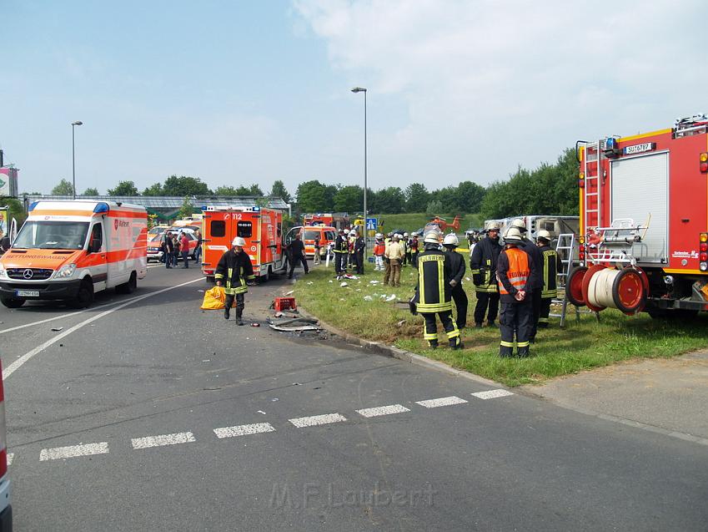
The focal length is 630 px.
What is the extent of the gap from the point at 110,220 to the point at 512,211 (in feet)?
158

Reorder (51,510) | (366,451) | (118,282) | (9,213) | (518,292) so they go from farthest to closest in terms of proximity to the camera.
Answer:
(9,213) → (118,282) → (518,292) → (366,451) → (51,510)

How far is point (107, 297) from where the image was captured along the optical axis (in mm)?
17417

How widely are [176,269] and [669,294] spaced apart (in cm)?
2309

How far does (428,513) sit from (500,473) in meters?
0.89

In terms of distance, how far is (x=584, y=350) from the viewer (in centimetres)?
892

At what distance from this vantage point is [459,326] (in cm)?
1106

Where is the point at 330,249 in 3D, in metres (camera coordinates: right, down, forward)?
(-1.13, -0.81, 30.45)

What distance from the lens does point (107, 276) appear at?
16340mm

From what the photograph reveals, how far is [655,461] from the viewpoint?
4927 mm

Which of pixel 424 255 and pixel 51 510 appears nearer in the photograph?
pixel 51 510

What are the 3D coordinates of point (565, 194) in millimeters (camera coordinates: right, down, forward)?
(18045, -6107, 53637)

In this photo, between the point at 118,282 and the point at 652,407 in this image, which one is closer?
the point at 652,407

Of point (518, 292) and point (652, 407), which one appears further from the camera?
point (518, 292)

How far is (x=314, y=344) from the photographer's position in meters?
10.5

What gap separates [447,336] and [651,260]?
3235 mm

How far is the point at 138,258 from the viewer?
1895 cm

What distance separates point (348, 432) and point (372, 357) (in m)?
3.59

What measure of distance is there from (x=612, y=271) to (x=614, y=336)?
4.29 feet

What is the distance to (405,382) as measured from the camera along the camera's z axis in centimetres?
770

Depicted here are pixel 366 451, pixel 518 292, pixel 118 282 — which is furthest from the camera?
pixel 118 282

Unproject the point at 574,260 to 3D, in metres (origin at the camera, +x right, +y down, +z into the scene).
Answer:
(3.91, -0.09, 11.15)

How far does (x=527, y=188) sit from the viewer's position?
57.8 metres
